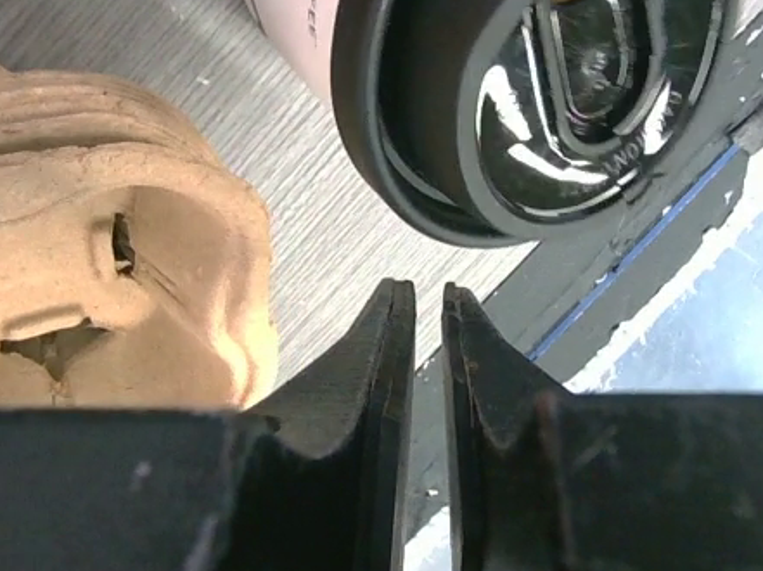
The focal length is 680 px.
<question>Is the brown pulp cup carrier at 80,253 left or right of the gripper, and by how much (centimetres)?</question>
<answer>left by 9.3</answer>
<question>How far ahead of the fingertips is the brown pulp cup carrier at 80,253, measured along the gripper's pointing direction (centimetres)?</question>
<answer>2.6</answer>
